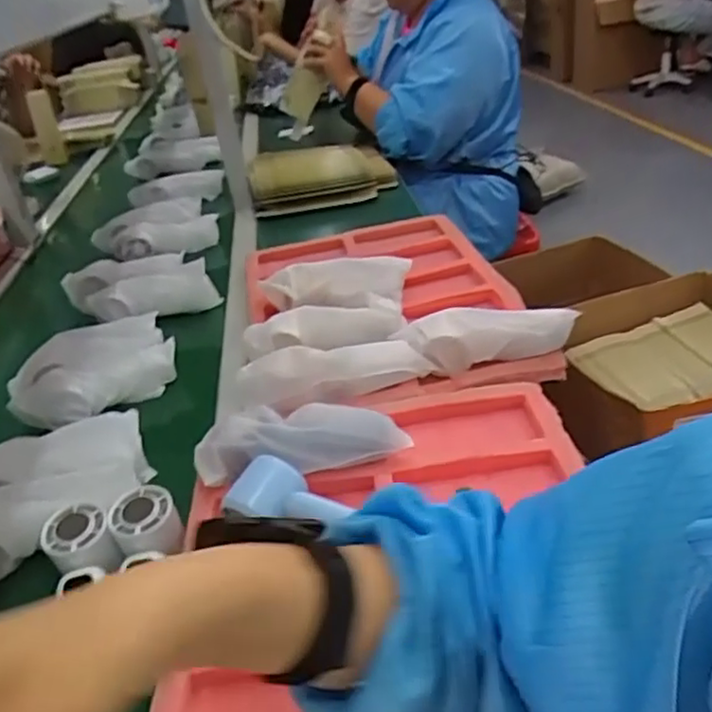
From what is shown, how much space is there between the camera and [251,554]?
0.29 meters

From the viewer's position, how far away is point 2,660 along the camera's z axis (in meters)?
0.23

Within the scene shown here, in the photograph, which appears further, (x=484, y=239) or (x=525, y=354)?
(x=484, y=239)

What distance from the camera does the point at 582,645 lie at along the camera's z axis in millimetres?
280

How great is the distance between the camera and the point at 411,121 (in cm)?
130.3

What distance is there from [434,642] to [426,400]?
0.36 m

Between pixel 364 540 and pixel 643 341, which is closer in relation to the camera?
pixel 364 540

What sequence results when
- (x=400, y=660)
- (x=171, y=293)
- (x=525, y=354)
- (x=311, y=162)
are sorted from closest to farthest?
1. (x=400, y=660)
2. (x=525, y=354)
3. (x=171, y=293)
4. (x=311, y=162)

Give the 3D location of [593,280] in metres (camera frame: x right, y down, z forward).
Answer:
(0.543, -0.172, 1.514)

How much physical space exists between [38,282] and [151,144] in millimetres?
521

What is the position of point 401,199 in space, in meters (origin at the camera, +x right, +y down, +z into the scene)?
(0.088, -0.300, 1.268)

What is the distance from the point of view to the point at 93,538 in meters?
0.54

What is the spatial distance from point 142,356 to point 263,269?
0.967 feet

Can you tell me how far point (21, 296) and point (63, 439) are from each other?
2.566 ft

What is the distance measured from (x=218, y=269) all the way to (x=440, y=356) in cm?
58.0

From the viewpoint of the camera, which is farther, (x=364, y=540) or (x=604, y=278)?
(x=604, y=278)

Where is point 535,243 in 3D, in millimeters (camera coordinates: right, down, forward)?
(437, -273, 1612)

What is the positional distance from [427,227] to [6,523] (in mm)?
710

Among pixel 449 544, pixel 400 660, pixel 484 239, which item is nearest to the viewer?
pixel 400 660

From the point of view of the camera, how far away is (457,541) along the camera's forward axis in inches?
13.73

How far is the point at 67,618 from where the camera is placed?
0.791 feet

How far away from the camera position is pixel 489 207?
4.899 ft

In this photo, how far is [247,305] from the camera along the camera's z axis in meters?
0.92
